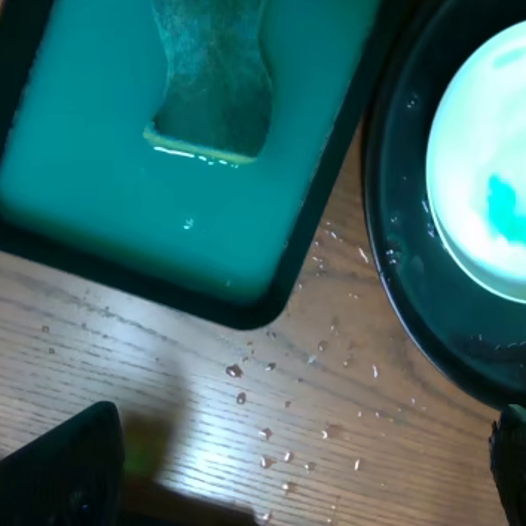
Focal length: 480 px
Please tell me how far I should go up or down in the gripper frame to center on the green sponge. 4.7 centimetres up
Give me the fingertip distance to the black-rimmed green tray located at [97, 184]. approx. 24.0 centimetres
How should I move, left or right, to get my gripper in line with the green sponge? left
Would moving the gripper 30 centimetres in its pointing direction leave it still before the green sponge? no
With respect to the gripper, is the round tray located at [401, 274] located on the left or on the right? right
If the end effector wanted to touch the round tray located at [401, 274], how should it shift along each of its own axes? 6.3 centimetres right, 8.0 centimetres down, 21.7 centimetres forward
